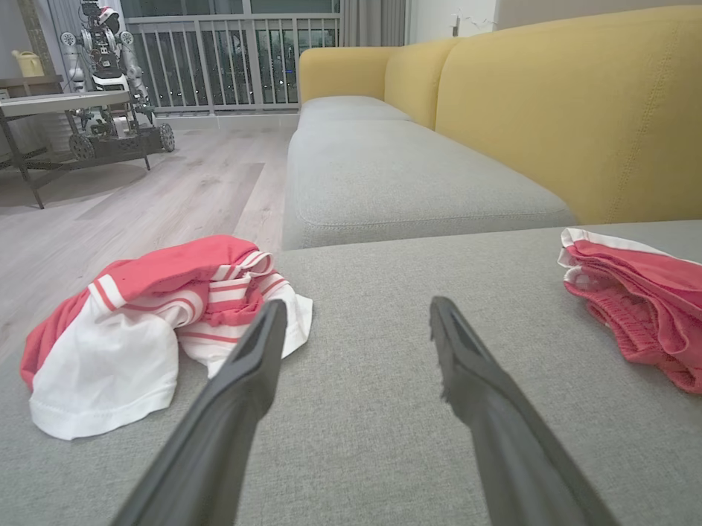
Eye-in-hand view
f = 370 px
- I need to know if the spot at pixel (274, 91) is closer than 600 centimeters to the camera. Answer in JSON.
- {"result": true}
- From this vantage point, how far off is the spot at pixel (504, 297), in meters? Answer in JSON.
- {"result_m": 0.335}
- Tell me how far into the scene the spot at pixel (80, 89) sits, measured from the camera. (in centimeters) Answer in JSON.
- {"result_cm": 221.1}
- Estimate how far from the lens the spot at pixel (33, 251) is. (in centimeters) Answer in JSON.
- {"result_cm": 127.8}
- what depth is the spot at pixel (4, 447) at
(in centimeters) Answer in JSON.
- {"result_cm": 23.1}
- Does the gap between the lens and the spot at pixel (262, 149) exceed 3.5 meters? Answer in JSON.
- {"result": false}
